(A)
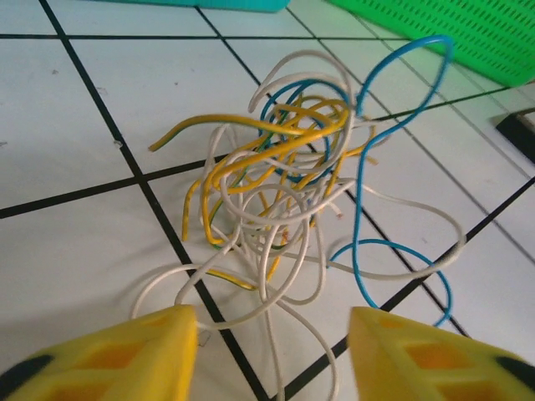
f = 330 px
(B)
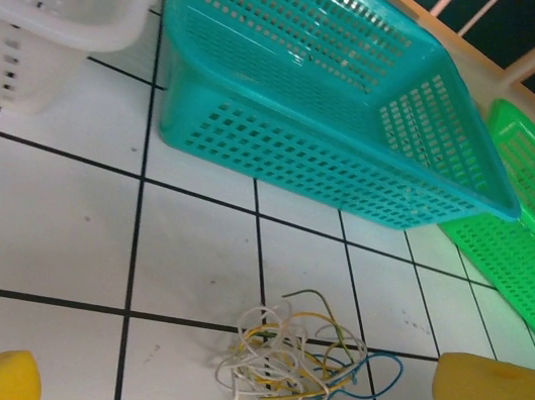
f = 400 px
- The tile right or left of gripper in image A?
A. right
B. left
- B
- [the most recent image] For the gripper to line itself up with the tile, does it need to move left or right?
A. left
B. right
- A
